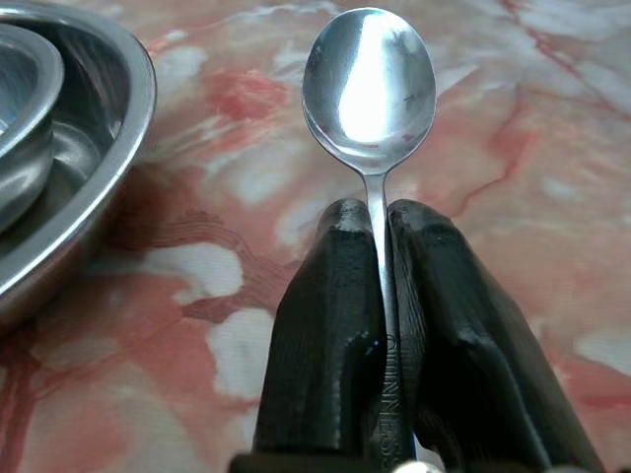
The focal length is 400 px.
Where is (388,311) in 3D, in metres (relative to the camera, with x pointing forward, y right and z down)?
(0.078, 0.014, 0.015)

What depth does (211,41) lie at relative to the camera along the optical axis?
241mm

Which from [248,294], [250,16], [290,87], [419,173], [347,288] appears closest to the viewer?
[347,288]

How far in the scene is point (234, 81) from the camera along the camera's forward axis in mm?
215

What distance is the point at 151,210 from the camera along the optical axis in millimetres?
157

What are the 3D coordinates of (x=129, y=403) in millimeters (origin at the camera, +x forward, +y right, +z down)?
(114, -53, 49)

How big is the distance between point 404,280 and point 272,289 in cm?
7.1

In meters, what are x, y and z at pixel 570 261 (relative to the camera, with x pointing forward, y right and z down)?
(0.146, 0.094, 0.011)

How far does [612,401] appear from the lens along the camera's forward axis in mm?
117

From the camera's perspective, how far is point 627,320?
132 mm

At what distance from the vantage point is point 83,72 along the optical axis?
0.514ft

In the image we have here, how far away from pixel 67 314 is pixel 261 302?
2.50 inches

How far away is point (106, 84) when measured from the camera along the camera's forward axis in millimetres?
153

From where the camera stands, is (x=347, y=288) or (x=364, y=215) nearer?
(x=347, y=288)

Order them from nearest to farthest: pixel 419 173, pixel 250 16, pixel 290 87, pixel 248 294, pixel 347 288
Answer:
1. pixel 347 288
2. pixel 248 294
3. pixel 419 173
4. pixel 290 87
5. pixel 250 16

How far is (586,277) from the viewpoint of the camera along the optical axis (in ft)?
0.467

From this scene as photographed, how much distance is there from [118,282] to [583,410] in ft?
0.498

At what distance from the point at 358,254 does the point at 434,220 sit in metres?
0.020

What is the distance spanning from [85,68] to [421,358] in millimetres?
165

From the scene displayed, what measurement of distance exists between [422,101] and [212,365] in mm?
104

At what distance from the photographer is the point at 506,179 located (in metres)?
0.170

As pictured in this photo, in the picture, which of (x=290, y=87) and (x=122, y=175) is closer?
(x=122, y=175)

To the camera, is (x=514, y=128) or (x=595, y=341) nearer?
(x=595, y=341)
